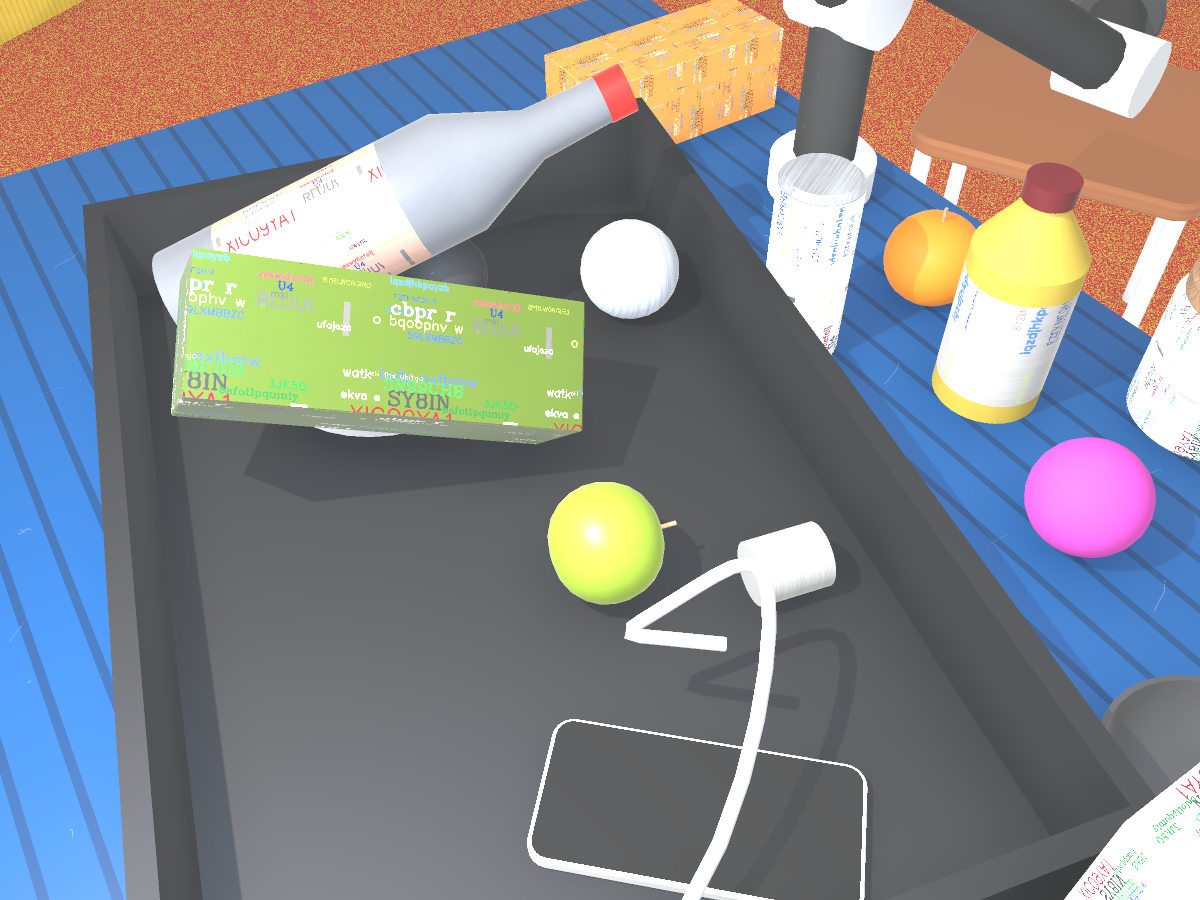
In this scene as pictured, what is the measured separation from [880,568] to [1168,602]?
0.157 meters

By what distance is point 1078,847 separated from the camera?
1.443ft

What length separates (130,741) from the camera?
0.475 meters

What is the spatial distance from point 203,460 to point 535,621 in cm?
24.0

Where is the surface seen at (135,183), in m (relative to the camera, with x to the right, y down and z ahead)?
(-0.373, -0.214, 0.893)

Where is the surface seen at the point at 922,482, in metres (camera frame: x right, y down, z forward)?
(0.165, 0.017, 0.570)

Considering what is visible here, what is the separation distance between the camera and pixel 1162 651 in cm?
58.7

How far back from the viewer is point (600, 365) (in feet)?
2.420

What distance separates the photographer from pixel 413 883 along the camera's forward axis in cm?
50.5

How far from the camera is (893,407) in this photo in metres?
0.713

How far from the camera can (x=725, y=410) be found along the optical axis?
2.323 feet

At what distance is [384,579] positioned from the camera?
2.035 ft

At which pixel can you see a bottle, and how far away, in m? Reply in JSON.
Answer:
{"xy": [1014, 301], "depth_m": 0.633}

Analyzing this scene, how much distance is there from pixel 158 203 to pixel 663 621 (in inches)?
17.54

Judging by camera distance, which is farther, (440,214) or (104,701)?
(440,214)

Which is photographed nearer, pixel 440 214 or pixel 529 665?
pixel 529 665

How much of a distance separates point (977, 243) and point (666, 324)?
0.214 metres

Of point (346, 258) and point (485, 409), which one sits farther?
point (346, 258)
